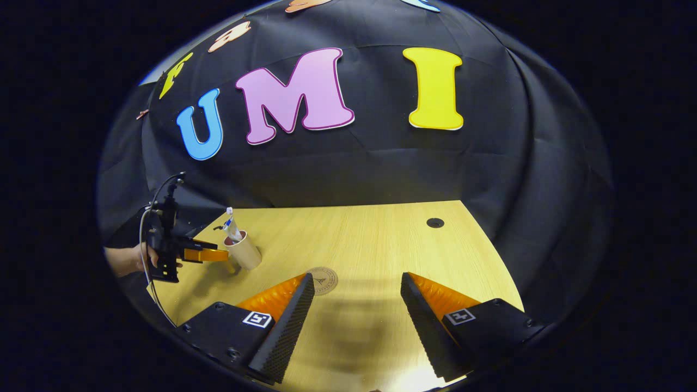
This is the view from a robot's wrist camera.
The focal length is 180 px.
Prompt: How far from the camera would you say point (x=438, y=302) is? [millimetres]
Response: Around 85 millimetres.

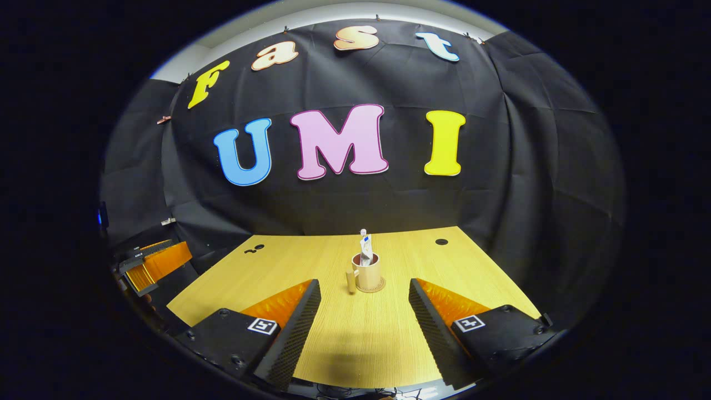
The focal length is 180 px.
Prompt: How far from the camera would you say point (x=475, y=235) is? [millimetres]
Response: Around 748 millimetres.

